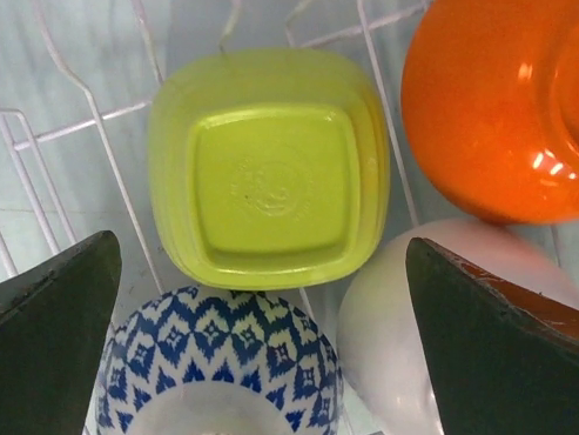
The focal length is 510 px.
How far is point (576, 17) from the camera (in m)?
0.160
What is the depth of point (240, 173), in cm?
17.4
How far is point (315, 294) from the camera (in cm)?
25.9
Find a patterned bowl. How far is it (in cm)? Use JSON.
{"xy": [216, 379], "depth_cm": 19.2}
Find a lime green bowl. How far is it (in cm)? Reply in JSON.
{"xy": [269, 167], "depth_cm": 17.4}
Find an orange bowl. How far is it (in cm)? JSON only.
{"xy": [557, 79], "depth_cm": 16.1}
